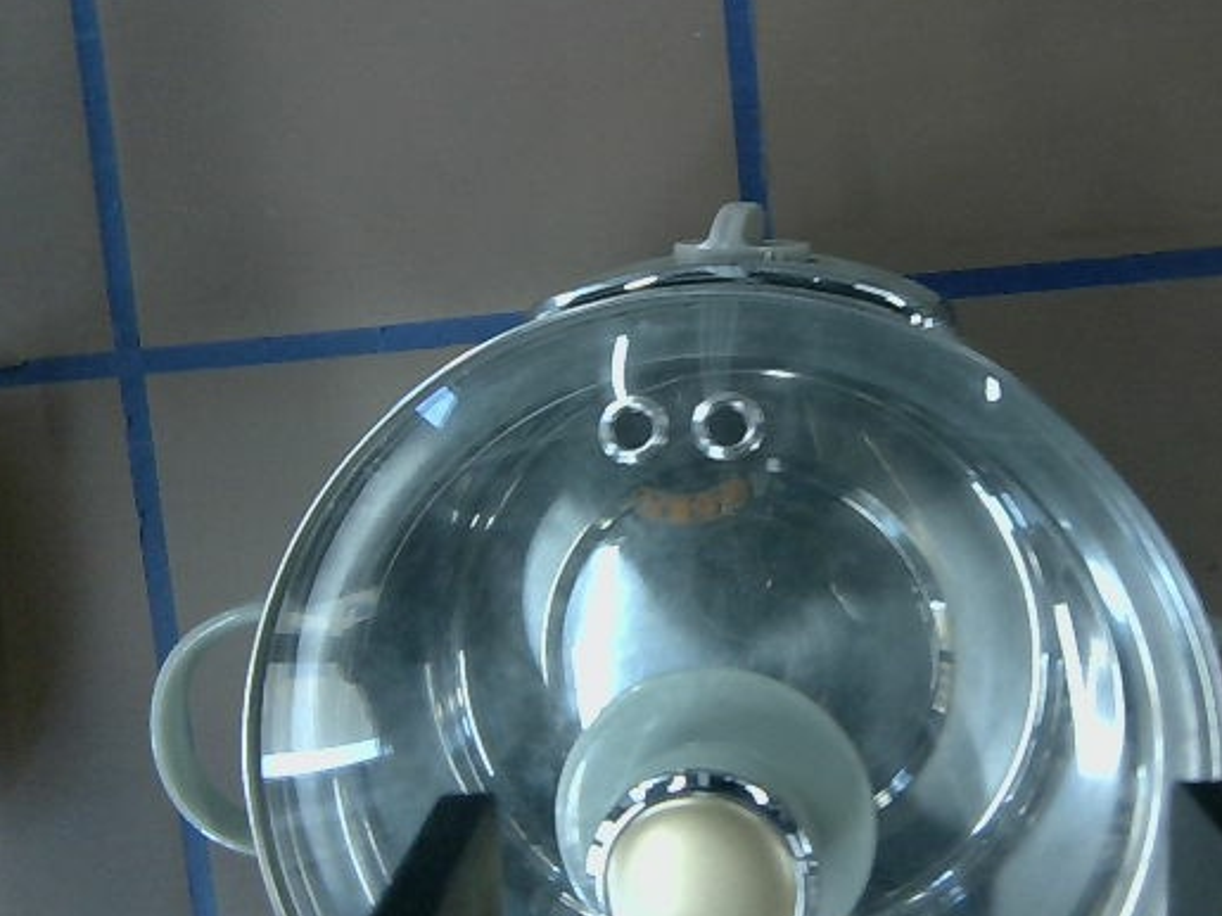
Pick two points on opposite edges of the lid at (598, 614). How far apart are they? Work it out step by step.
Physical size ≈ 22.7 cm
Opposite edges: (266, 614), (1199, 614)
Size in the image = 1199 - 266 = 933 px
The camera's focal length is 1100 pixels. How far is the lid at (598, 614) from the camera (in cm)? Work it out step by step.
Distance = focal length × physical size / size in the image = 1100 × 22.7 / 933 = 26.8 cm
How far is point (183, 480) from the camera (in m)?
0.417
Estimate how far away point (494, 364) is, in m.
0.272
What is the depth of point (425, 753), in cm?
30.0
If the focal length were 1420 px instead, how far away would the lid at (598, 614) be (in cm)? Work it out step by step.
Distance = focal length × physical size / size in the image = 1420 × 22.7 / 933 = 34.5 cm
